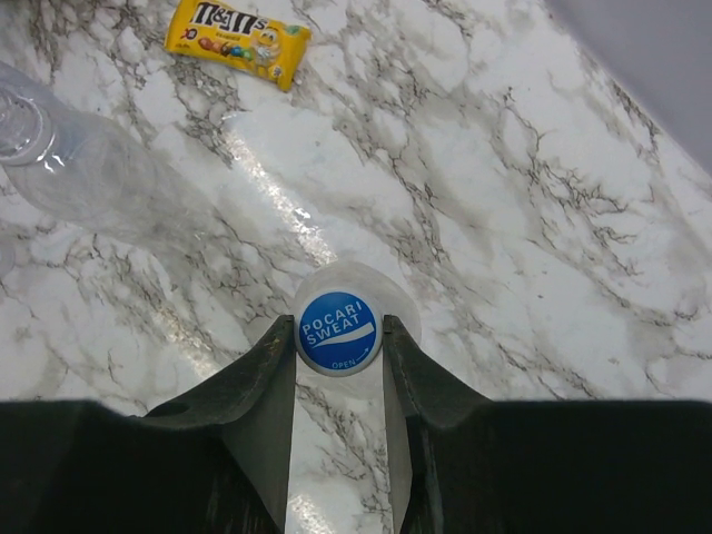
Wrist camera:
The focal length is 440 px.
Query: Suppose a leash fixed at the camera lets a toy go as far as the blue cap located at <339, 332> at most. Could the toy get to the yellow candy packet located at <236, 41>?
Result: No.
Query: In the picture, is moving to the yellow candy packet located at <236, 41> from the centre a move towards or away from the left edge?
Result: Towards.
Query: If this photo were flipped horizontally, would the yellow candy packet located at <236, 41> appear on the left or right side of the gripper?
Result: Right.
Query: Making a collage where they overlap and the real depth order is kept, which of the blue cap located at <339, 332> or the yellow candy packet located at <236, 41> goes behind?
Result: The yellow candy packet.
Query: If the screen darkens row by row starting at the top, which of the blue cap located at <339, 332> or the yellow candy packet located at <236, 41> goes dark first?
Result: The yellow candy packet.
